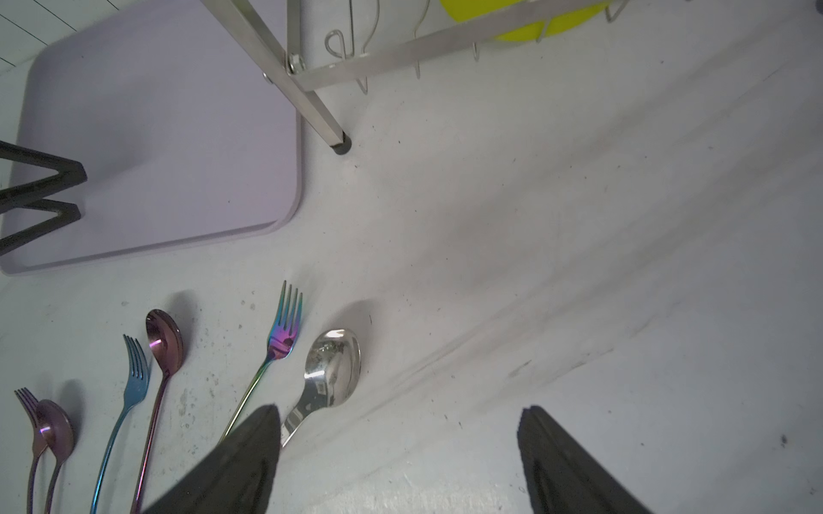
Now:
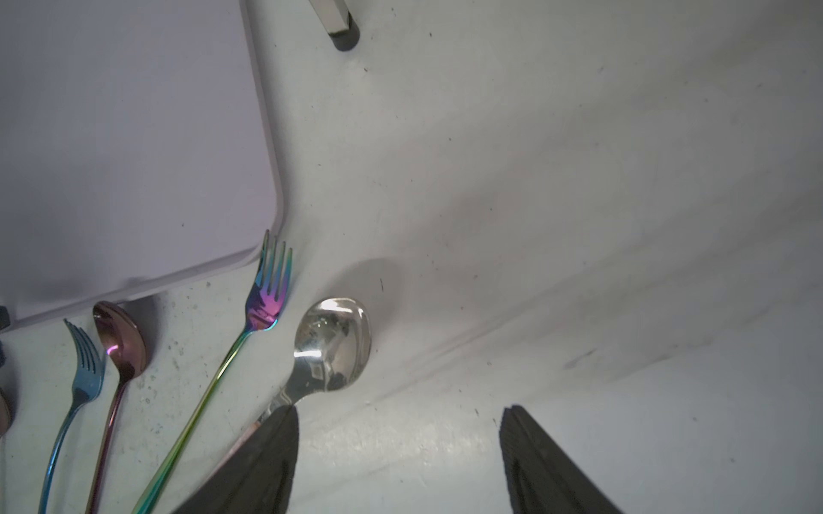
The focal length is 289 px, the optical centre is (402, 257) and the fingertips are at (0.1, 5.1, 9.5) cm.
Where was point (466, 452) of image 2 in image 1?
[440, 452]
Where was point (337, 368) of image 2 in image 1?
[337, 387]
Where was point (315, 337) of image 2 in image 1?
[321, 361]
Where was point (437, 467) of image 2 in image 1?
[418, 467]
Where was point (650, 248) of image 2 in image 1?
[563, 280]
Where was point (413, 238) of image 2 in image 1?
[392, 282]
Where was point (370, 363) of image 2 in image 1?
[362, 382]
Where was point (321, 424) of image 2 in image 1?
[325, 436]
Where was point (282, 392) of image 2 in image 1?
[295, 409]
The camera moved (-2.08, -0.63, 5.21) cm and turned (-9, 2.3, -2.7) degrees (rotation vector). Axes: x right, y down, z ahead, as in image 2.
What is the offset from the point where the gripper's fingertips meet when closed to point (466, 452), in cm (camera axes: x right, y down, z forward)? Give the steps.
In image 1: (440, 452)
Lens distortion: small
With the camera's turn undone = (440, 452) rotated by (9, -2.3, 2.7) degrees = (418, 392)
Disparity in y = 392 - 452 = -60 px
Pixels from centre = 392 - 257 = 135 px
Depth = (focal length * move down - pixels from centre * move ahead) / disparity = (289 * (-0.63) - 135 * 5.21) / (-60) = (-182.07 - 703.35) / (-60) = -885.42 / (-60) = 14.8 cm
Right of the camera ~ 3.3 cm
Down from the camera ~ 9.4 cm
Offset = (right, down, depth) - fingertips = (3.3, 9.4, 14.8) - (0.1, 5.1, 9.5) = (3.2, 4.3, 5.3) cm
Is that point where the fingertips would close? no
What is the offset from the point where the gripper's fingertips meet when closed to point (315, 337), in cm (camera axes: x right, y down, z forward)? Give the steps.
In image 1: (321, 361)
Lens distortion: small, but non-square pixels can throw off triangulation
Depth ~ 14.9 cm
Right of the camera ~ -4.5 cm
Down from the camera ~ 3.9 cm
Offset = (right, down, depth) - fingertips = (-4.5, 3.9, 14.9) - (0.1, 5.1, 9.5) = (-4.6, -1.2, 5.4) cm
Is that point where the fingertips would close? no
